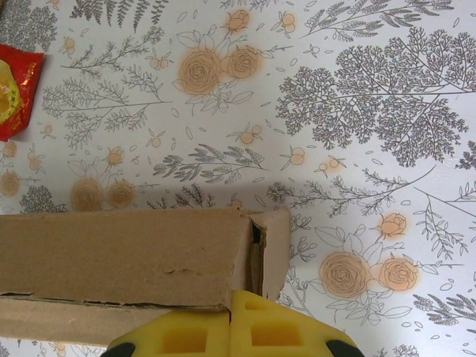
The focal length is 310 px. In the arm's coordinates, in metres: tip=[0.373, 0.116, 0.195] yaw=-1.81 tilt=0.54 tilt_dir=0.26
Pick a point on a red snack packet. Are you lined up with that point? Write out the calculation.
Red snack packet: pixel (1, 88)
Spot straight below the gripper: (284, 235)
Offset right in the picture ≈ -0.298 m
Offset up in the picture ≈ 0.159 m
Picture right, in the arm's axes = (cos(yaw), sin(yaw)) = (cos(-1.81), sin(-1.81)) = (-0.237, -0.972)
Picture up, in the arm's axes = (-sin(yaw), cos(yaw)) = (0.972, -0.237)
Move = offset right × picture right + offset up × picture up = -0.298 × (-0.237, -0.972) + 0.159 × (0.972, -0.237) = (0.225, 0.252) m
New position = tip + move = (0.373, 0.116) + (0.225, 0.252) = (0.598, 0.368) m
Length of the move = √(0.225² + 0.252²) = 0.338 m
Lined up (within 0.02 m)? 0.338 ≥ 0.02, so no
